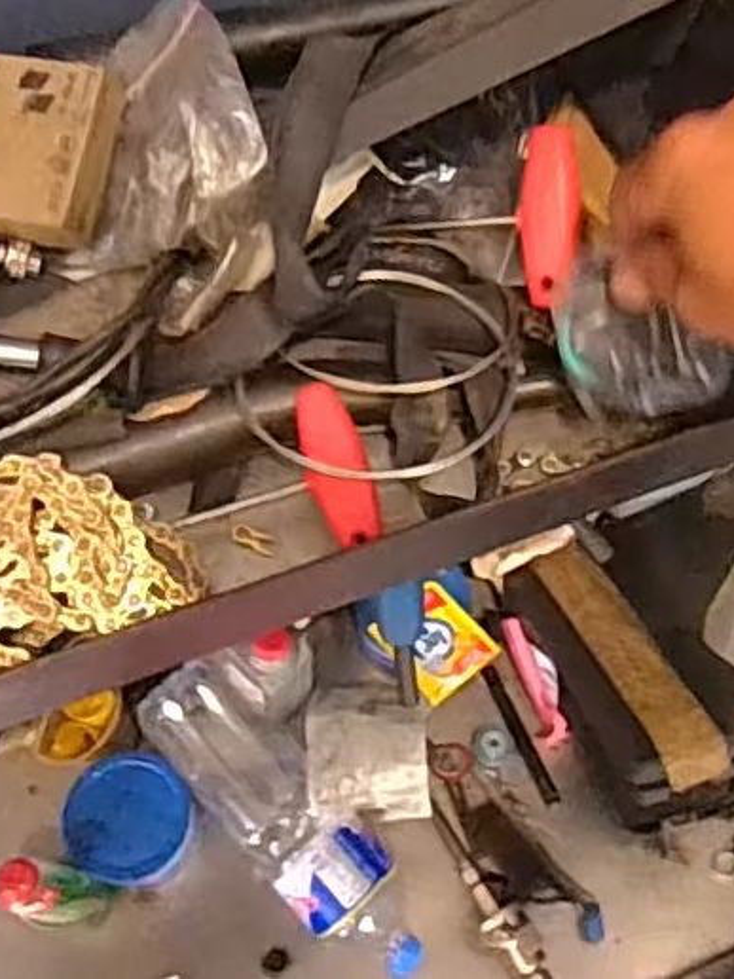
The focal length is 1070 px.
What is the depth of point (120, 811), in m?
0.88
